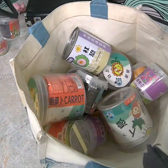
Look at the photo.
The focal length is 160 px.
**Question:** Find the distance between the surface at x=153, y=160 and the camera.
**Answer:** 0.093 metres

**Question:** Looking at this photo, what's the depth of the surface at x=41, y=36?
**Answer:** 0.290 metres

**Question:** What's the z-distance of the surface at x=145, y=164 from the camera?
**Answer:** 0.101 metres

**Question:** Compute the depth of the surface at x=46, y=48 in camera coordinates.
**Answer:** 0.305 metres

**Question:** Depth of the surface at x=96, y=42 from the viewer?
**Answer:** 0.335 metres

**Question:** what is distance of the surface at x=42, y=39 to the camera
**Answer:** 0.291 metres

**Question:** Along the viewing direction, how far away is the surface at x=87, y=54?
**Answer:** 0.329 metres

